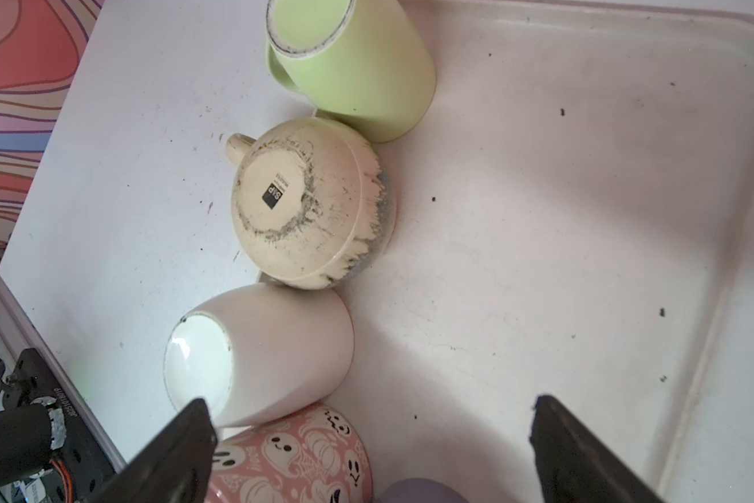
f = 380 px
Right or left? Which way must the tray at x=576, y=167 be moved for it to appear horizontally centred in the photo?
left
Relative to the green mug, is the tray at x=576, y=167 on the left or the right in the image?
right
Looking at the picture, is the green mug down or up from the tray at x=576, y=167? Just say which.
up
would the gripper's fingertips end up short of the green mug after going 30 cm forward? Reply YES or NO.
NO
